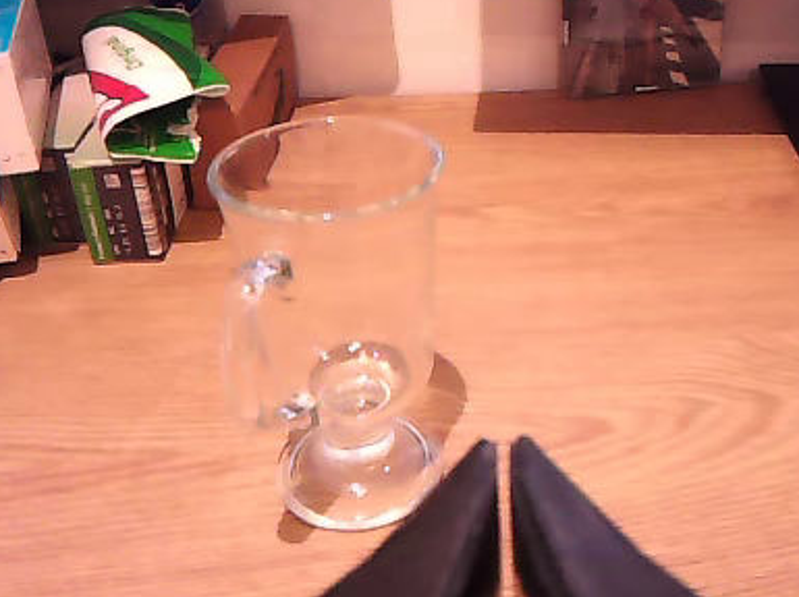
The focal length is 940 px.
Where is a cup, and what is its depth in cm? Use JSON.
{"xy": [287, 363], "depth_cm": 25.1}
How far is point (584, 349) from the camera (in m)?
0.36
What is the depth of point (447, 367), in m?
0.35
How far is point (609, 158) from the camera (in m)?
0.51
